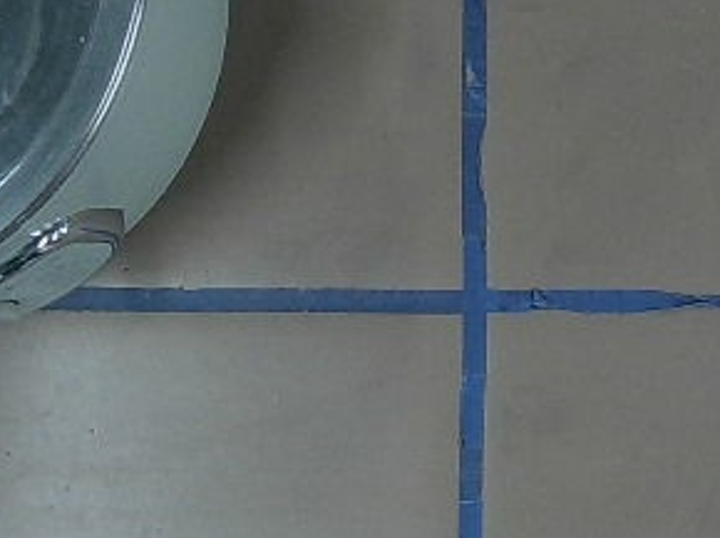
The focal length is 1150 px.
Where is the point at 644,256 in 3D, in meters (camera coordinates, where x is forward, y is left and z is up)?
(0.469, -0.117, 0.005)

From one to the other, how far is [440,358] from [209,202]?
0.116 meters

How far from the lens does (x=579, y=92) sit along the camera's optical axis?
468 mm

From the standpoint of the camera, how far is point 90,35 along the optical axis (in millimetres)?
346

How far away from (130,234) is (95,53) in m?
0.148

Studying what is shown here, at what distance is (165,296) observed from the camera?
1.580 feet

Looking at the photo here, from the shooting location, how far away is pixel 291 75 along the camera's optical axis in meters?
0.475

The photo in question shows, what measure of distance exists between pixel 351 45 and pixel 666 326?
0.569ft

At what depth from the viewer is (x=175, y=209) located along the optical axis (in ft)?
1.576

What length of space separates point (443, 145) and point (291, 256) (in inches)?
3.06

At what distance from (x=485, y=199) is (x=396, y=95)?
2.22 inches

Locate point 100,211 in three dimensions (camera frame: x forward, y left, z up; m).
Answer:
(0.381, 0.085, 0.019)

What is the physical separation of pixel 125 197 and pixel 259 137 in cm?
9.7

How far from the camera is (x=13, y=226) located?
0.349 meters

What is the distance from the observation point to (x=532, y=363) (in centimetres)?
47.3

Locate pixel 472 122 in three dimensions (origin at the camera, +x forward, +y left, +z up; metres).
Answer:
(0.471, -0.046, 0.060)

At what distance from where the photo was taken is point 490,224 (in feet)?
1.550

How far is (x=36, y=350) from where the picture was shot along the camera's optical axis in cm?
48.7
